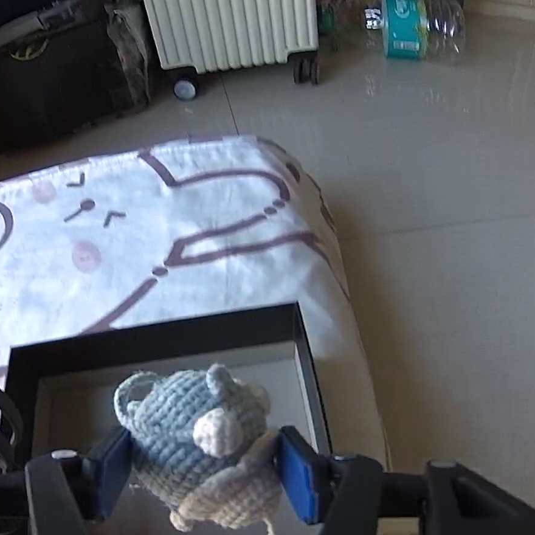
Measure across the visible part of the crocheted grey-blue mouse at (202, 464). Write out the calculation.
Real span ≈ 4.0 cm
Edge pixels: (134, 472), (273, 456)
Apparent span = √((273 − 134)² + (472 − 456)²) = 140 px
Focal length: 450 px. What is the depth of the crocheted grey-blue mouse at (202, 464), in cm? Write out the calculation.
Depth = focal length × real span ÷ apparent span = 450 × 4.0 ÷ 140 = 12.9 cm
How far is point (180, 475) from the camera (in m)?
0.121
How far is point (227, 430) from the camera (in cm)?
11.8
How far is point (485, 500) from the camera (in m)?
0.070
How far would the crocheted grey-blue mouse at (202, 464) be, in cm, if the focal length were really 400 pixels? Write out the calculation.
Depth = focal length × real span ÷ apparent span = 400 × 4.0 ÷ 140 = 11.4 cm
